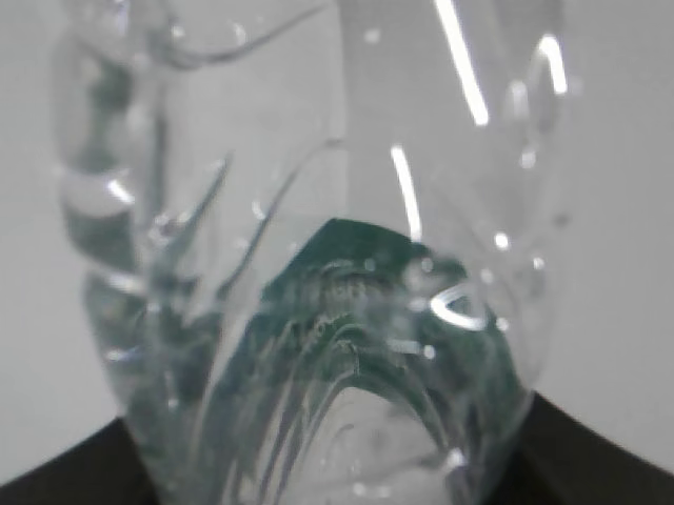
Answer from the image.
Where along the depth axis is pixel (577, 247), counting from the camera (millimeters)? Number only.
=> 376
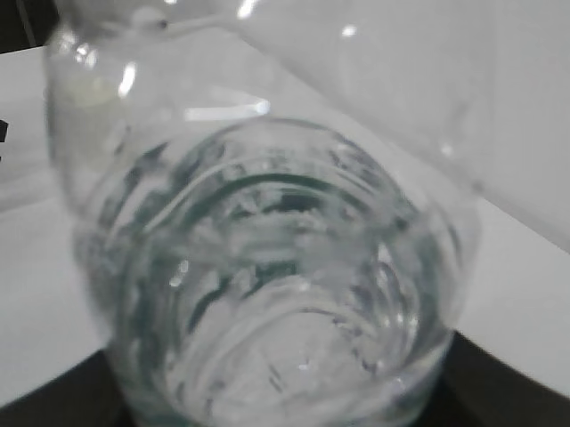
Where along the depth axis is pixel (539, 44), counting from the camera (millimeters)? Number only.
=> 370
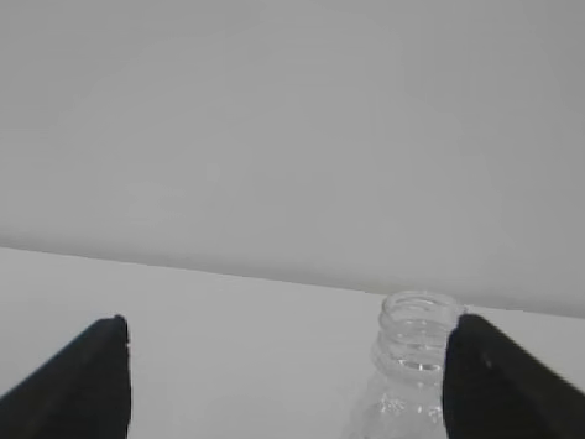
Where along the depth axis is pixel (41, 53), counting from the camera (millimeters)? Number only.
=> 538
